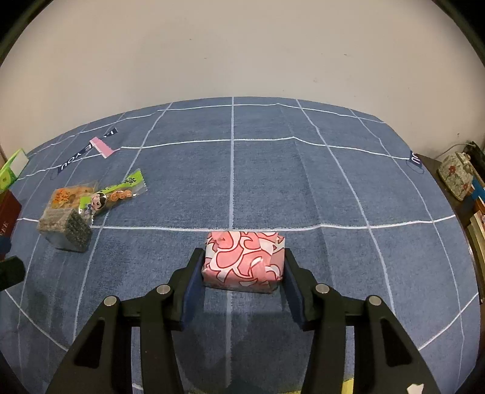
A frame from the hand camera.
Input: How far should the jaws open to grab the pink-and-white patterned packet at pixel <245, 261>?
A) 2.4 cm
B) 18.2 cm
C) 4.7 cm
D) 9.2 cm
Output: C
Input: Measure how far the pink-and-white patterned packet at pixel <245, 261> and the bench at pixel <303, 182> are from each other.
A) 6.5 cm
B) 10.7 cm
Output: B
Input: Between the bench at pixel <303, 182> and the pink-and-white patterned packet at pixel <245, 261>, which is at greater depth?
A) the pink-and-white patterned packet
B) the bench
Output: B
